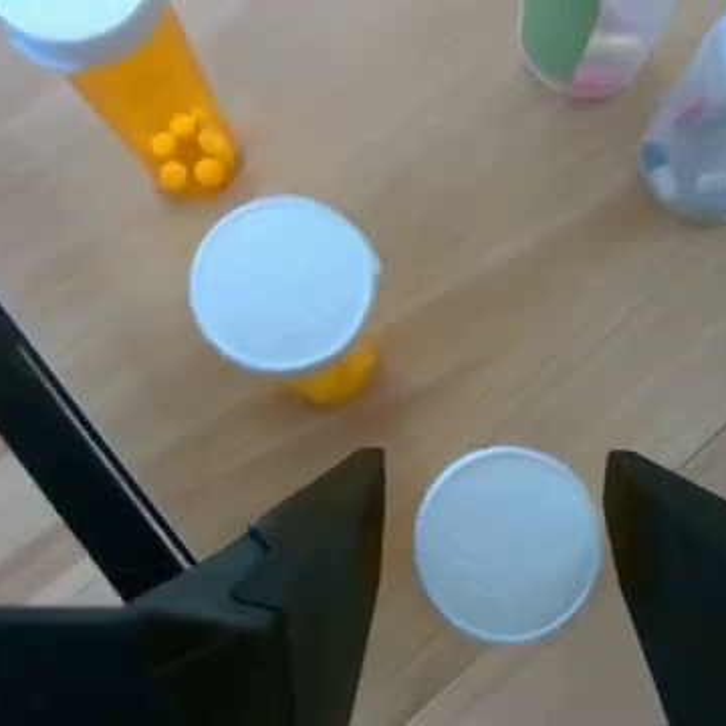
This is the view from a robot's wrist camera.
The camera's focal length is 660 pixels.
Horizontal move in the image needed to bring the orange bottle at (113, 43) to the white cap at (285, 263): right.
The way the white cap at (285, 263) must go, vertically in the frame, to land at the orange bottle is up.
